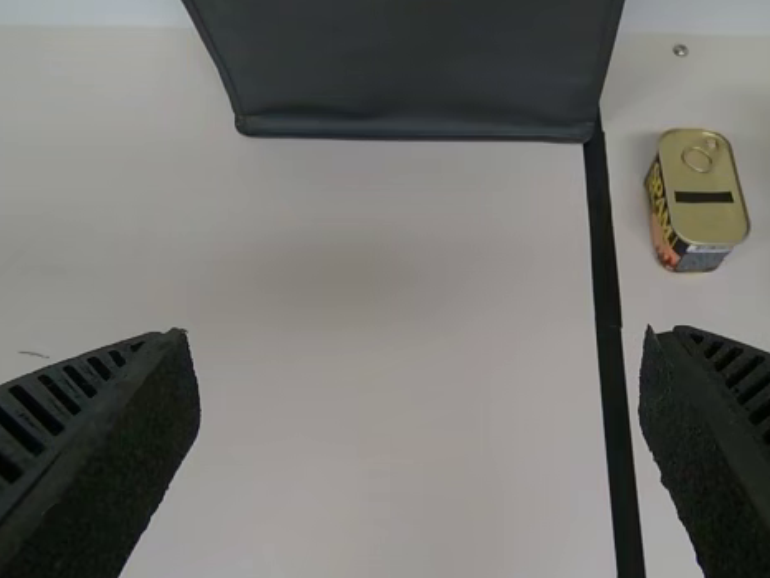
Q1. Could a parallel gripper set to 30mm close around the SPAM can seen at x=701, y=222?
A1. No.

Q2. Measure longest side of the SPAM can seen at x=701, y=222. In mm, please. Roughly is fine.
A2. Approximately 108mm.

